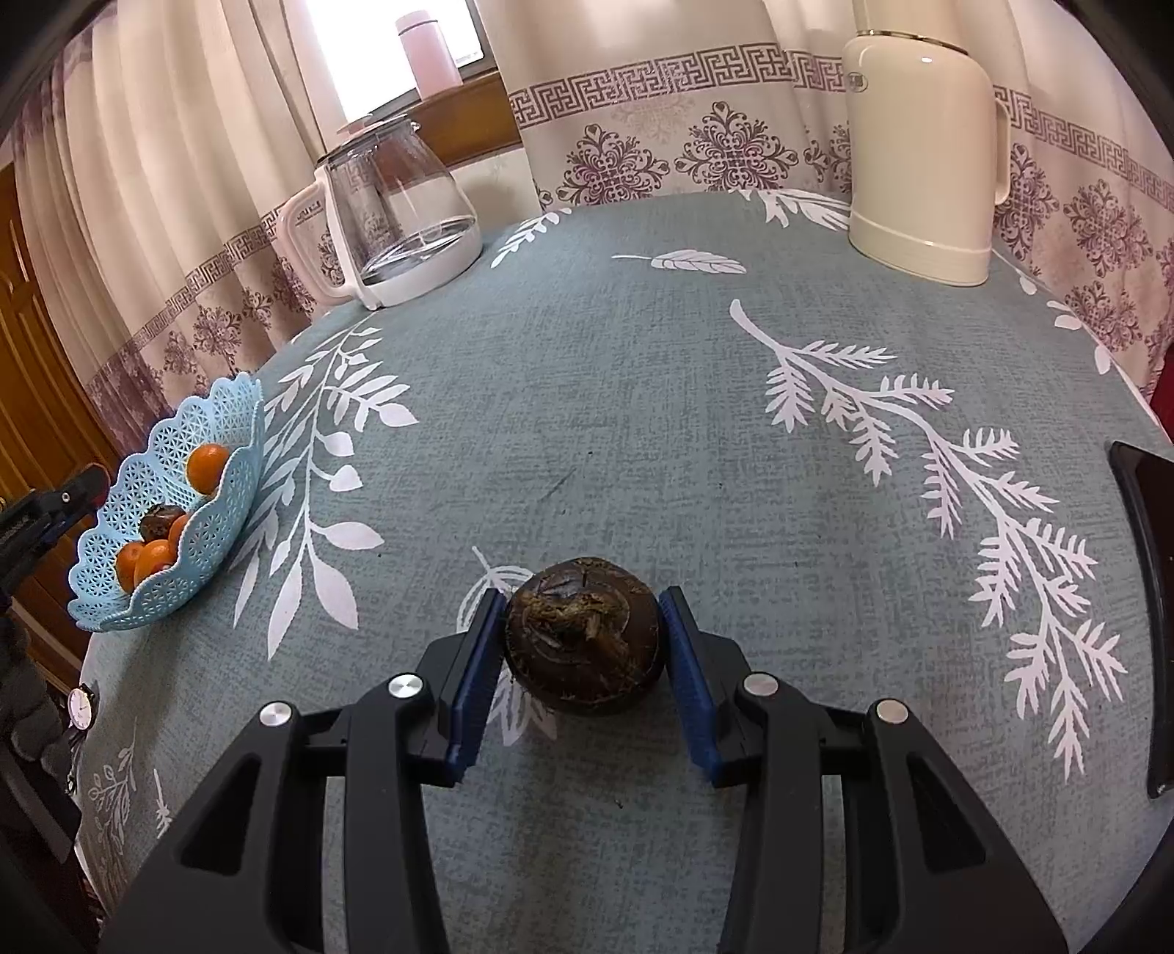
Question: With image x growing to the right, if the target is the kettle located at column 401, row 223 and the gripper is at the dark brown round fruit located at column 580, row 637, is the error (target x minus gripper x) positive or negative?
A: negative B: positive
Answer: A

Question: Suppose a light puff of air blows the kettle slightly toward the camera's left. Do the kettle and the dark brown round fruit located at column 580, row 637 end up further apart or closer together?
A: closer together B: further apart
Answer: B

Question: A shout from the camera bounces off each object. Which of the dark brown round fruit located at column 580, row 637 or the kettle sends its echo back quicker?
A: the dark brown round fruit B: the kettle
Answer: A

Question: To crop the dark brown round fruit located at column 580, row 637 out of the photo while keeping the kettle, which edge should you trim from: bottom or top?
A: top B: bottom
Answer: B

